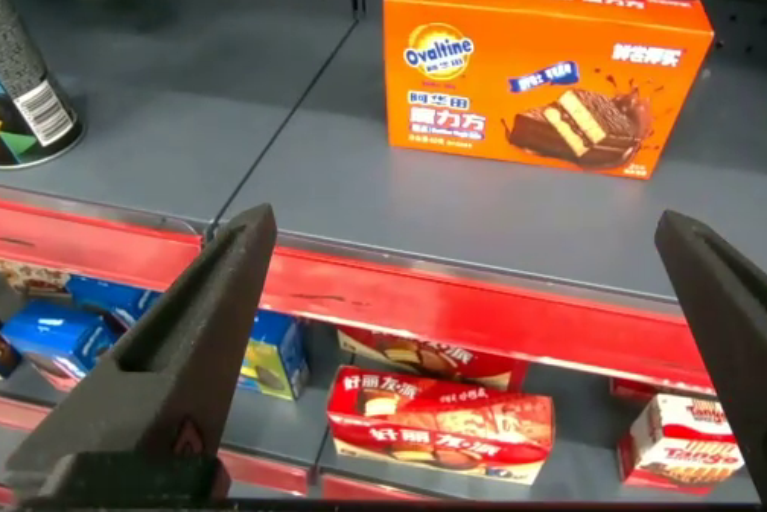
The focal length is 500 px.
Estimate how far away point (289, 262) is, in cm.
27.8
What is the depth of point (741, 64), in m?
0.421
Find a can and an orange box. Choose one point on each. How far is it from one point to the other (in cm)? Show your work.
Can: pixel (12, 115), depth ≈ 29.4 cm
Orange box: pixel (539, 76), depth ≈ 27.4 cm
Difference in the image plane ≈ 30.8 cm
Depth difference = 29.4 − 27.4 = 2.0 cm
Distance = √(difference in the image plane² + depth difference²) = √(30.8² + 2.0²) = 30.9 cm
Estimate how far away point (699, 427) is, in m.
0.494
